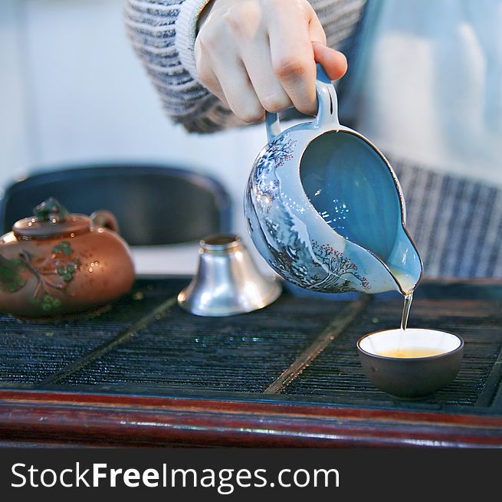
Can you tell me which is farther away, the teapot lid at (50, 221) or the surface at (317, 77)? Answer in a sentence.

Of the teapot lid at (50, 221) and the surface at (317, 77), the one with the larger depth is the teapot lid at (50, 221).

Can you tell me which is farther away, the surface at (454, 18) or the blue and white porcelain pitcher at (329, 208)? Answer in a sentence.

Of the surface at (454, 18) and the blue and white porcelain pitcher at (329, 208), the one with the larger depth is the surface at (454, 18).

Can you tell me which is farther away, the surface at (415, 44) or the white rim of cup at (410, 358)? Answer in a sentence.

Of the surface at (415, 44) and the white rim of cup at (410, 358), the one with the larger depth is the surface at (415, 44).

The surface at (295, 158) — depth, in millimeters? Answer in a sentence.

The camera sees the surface at (295, 158) at a depth of 695 mm.

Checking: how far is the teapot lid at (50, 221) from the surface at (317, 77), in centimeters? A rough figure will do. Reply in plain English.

Straight-line distance, the teapot lid at (50, 221) to the surface at (317, 77): 25 cm.

